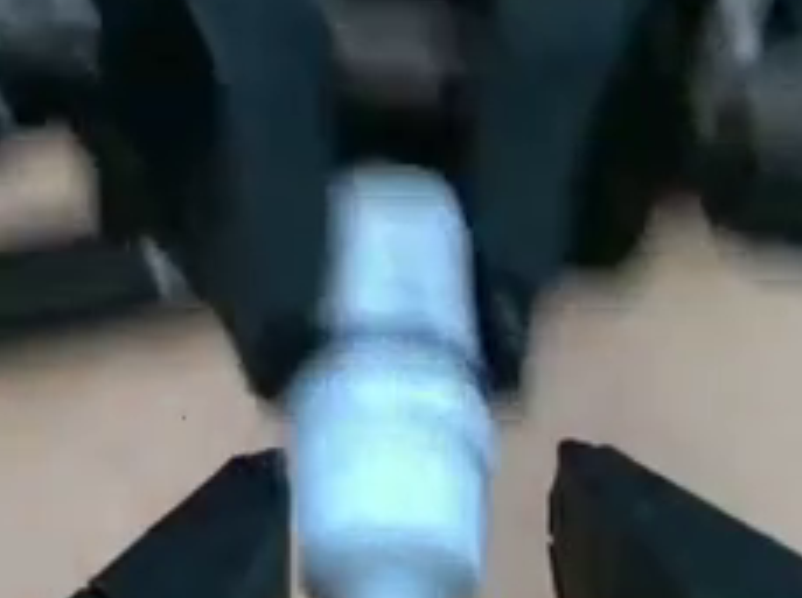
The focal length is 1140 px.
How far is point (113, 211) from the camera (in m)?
0.17
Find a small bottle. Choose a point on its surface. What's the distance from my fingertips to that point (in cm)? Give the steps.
Where the fingertips would meet: pixel (412, 475), depth ≈ 11.0 cm
Small bottle: pixel (386, 407), depth ≈ 8.9 cm
Forward = object depth − fingertip depth = 8.9 − 11.0 = -2.1 cm
Right of the fingertips ≈ -0.4 cm
Down from the fingertips ≈ -0.9 cm
Straight-line distance = √(forward² + right² + down²) = √((-2.1)² + (-0.4)² + (-0.9)²) = 2.3 cm
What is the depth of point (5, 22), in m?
0.17
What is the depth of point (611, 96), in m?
0.13
